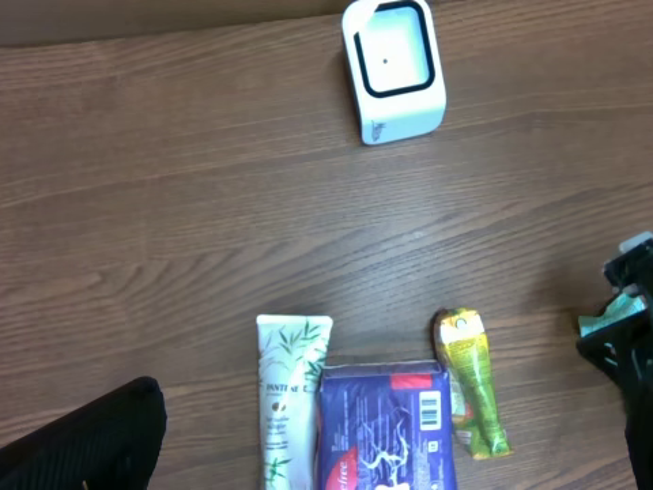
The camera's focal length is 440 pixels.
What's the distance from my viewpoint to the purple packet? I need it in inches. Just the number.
15.4

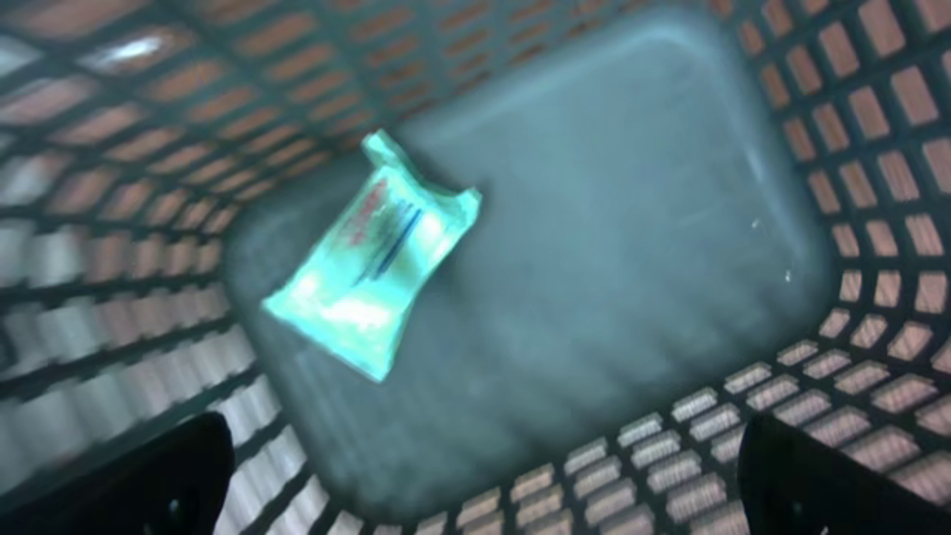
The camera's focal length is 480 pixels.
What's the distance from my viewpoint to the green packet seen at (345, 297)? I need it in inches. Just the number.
11.4

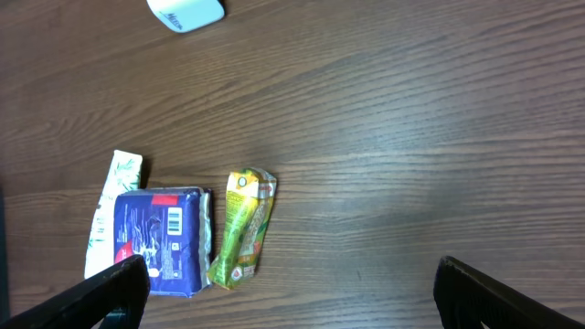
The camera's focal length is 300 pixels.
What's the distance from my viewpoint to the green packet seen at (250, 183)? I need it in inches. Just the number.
13.1

